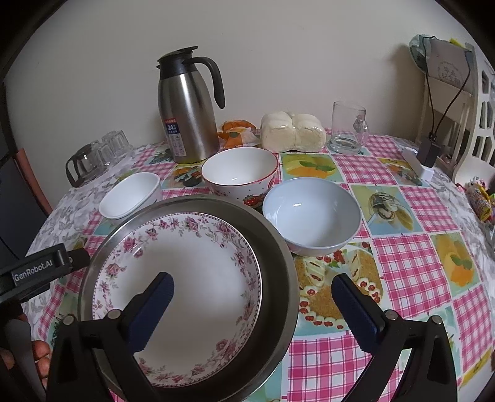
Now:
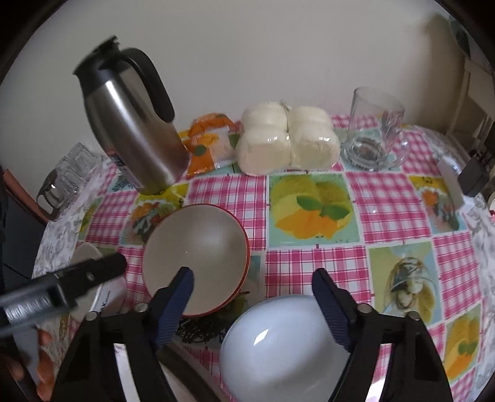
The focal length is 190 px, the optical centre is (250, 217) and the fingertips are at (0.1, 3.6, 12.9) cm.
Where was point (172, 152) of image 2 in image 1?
[211, 137]
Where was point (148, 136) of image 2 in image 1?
[200, 118]
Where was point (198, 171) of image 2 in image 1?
[231, 148]
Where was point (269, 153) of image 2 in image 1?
[282, 135]
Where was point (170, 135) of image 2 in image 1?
[212, 125]
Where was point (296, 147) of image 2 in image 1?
[298, 132]
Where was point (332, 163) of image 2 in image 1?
[321, 145]
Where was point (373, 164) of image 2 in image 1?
[350, 152]
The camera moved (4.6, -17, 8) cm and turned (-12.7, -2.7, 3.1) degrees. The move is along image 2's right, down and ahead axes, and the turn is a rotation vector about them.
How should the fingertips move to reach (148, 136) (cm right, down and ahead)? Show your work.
In image 1: (200, 118)
Lens distortion: too large to triangulate
Depth ≈ 23.3 cm
Right of the camera ≈ -15.2 cm
Down from the camera ≈ -12.0 cm
Offset = (right, down, depth) − fingertips = (-15.2, -12.0, 23.3) − (0.1, 3.6, 12.9) = (-15.3, -15.6, 10.4) cm
Between the fingers? no
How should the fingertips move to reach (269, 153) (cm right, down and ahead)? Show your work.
In image 1: (282, 135)
Lens distortion: too large to triangulate
Depth ≈ 23.9 cm
Right of the camera ≈ 2.4 cm
Down from the camera ≈ -8.4 cm
Offset = (right, down, depth) − fingertips = (2.4, -8.4, 23.9) − (0.1, 3.6, 12.9) = (2.3, -12.0, 11.0) cm
Between the fingers? no
